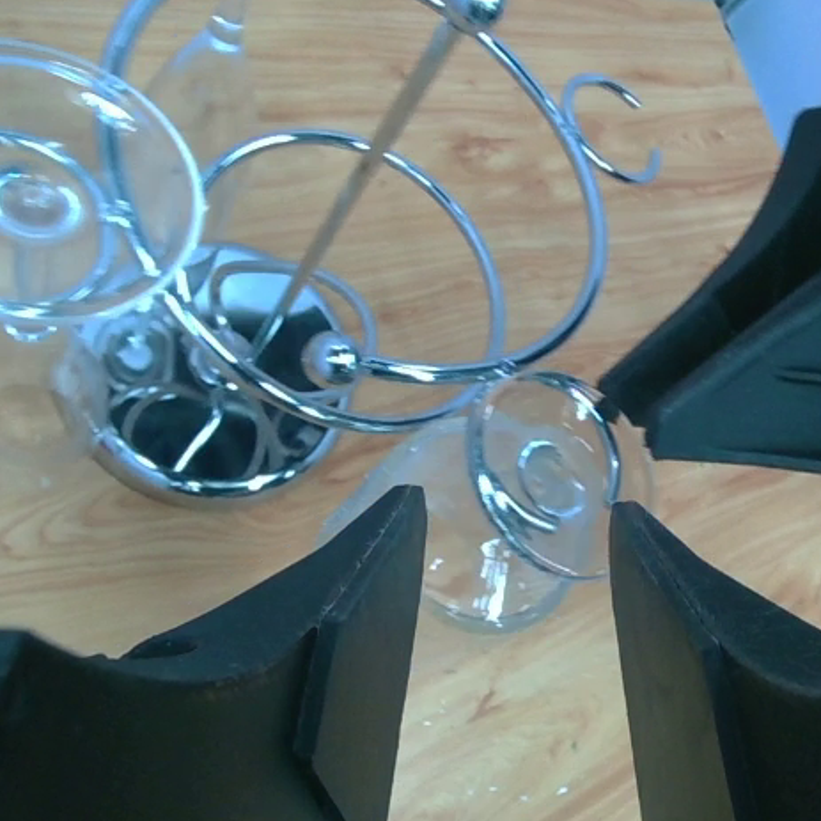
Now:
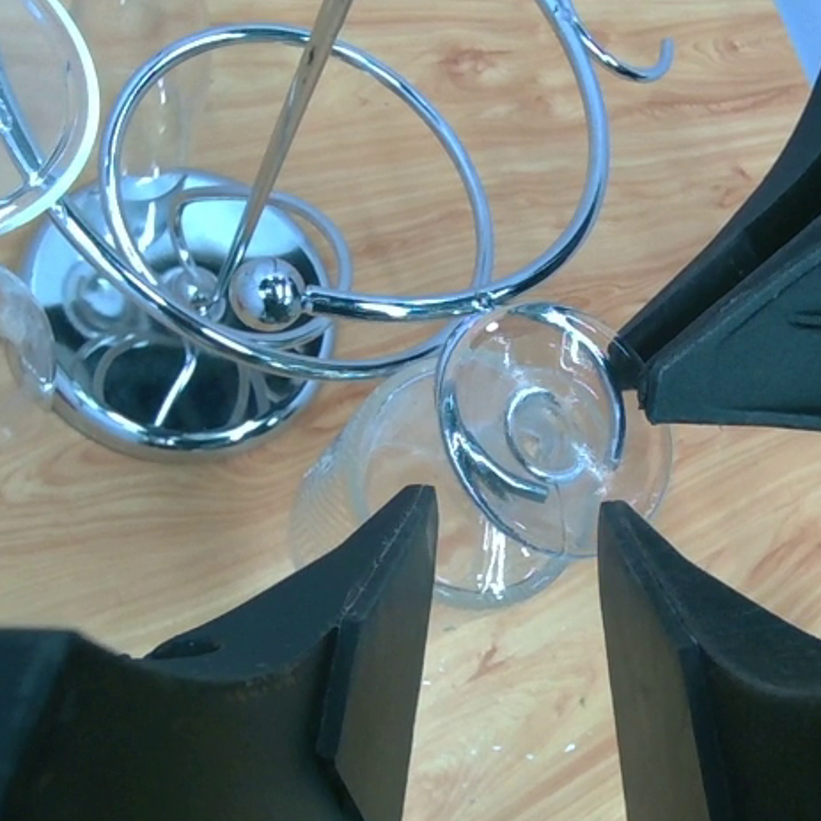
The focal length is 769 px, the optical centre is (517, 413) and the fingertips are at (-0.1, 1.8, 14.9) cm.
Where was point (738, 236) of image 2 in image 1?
[708, 300]
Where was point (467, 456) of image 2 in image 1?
[491, 494]
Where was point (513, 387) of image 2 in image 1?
[524, 440]
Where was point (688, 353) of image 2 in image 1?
[688, 399]
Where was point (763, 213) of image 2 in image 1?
[727, 282]
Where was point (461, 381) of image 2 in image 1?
[485, 433]
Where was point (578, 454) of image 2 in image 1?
[579, 497]
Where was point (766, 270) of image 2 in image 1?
[755, 330]
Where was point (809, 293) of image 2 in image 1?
[792, 352]
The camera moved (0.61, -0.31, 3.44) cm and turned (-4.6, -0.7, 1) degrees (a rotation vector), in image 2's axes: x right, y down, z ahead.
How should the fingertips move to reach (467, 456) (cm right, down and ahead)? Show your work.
Same point in image 1: (491, 494)
Lens distortion: small
Corrected for the turn = (491, 494) rotated by (4.6, 0.7, -1) degrees = (501, 432)
Parallax in x = 501 − 467 = 34 px
Pixels from centre = 501 − 517 = -16 px
Depth = (focal length × move right − pixels from centre × move ahead) / parallax = (769 × 0.61 − (-16) × 3.44) / 34 = (469.09 − (-55.04)) / 34 = 524.13 / 34 = 15.4 cm
Right of the camera = (x − centre x) × depth / focal length = (467 − 517) × 15.4 / 769 = -1.0 cm
Down from the camera = (y − centre y) × depth / focal length = (456 − 413) × 15.4 / 769 = 0.9 cm
Offset = (right, down, depth) − fingertips = (-1.0, 0.9, 15.4) − (-0.1, 1.8, 14.9) = (-0.9, -0.9, 0.5) cm
Between the fingers? maybe
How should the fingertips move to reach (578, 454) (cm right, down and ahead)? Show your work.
Same point in image 1: (579, 497)
Lens distortion: small
Corrected for the turn = (579, 497) rotated by (4.6, 0.7, -1) degrees = (589, 434)
Parallax in y = 434 − 454 = -20 px
Pixels from centre = 434 − 413 = 21 px
Depth = (focal length × move down − pixels from centre × move ahead) / parallax = (769 × (-0.31) − 21 × 3.44) / (-20) = (-238.39 − 72.24) / (-20) = -310.63 / (-20) = 15.5 cm
Right of the camera = (x − centre x) × depth / focal length = (578 − 517) × 15.5 / 769 = 1.2 cm
Down from the camera = (y − centre y) × depth / focal length = (454 − 413) × 15.5 / 769 = 0.8 cm
Offset = (right, down, depth) − fingertips = (1.2, 0.8, 15.5) − (-0.1, 1.8, 14.9) = (1.3, -1.0, 0.6) cm
Between the fingers? maybe
